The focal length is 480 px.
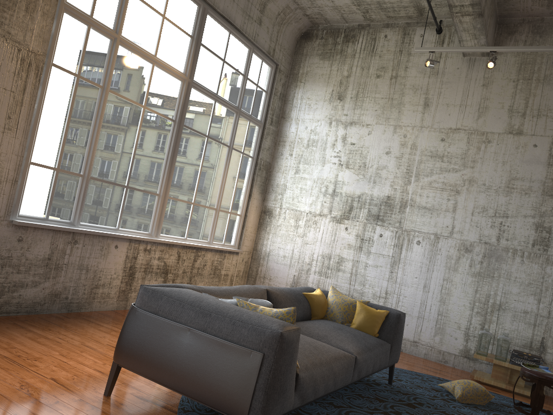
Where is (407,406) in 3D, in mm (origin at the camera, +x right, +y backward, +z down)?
(1271, -4626, 1769)

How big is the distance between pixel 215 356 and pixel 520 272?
17.6 ft

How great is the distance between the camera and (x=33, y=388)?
3267 millimetres

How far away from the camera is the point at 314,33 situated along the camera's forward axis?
8.75 meters

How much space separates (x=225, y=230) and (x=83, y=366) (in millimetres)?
4381

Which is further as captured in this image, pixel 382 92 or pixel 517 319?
pixel 382 92

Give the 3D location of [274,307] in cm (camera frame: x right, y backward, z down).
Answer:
(-2, -456, 81)

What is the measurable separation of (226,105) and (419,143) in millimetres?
3110

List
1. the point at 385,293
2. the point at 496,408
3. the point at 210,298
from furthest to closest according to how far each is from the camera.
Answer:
the point at 385,293 > the point at 496,408 > the point at 210,298

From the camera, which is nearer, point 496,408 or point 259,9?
point 496,408

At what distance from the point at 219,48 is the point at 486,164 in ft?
14.2

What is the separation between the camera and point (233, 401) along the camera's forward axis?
2840 mm

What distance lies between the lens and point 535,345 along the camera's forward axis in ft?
21.4

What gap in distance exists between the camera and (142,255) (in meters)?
6.39

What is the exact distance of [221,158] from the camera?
764 cm

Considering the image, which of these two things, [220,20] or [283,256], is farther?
[283,256]

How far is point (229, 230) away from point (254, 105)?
219cm

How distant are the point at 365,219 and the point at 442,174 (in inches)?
54.3

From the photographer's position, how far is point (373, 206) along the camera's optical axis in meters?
7.83

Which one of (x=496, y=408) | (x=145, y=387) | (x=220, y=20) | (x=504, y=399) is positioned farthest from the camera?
(x=220, y=20)

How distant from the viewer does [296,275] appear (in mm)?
8333

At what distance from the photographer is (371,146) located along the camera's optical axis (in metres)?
7.97

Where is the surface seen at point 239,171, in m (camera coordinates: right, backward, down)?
(-0.63, -8.13, -0.88)
